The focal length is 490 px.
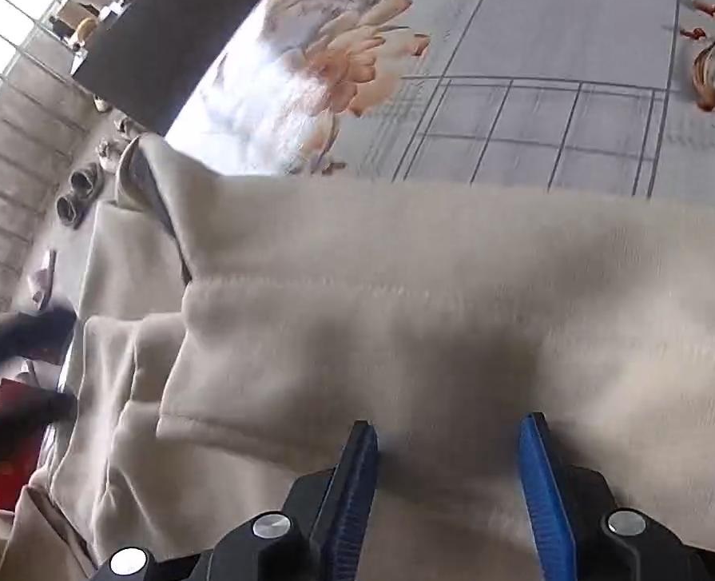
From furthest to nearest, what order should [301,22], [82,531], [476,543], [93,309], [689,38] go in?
[301,22] → [93,309] → [82,531] → [689,38] → [476,543]

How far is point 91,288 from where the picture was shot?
0.265m

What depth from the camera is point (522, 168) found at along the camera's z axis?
175 millimetres

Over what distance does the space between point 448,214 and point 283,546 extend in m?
0.112

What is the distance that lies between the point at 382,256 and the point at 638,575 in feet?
0.388

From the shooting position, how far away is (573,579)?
0.208ft

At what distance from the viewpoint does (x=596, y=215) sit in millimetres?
127

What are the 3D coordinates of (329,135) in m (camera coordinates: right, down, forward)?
(-0.016, -0.078, 0.241)

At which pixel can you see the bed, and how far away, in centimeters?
(609, 25), 17.9 centimeters

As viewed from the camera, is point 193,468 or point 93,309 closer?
point 193,468

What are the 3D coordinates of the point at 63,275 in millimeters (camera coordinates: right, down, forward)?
(-1128, -69, 1628)

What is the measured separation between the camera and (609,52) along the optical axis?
17.4 centimetres

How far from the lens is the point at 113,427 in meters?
0.215

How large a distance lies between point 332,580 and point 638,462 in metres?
0.075

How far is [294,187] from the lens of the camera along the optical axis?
193mm

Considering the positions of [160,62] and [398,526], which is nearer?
[398,526]

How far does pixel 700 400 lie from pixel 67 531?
329 millimetres

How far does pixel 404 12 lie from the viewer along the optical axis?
0.840 feet
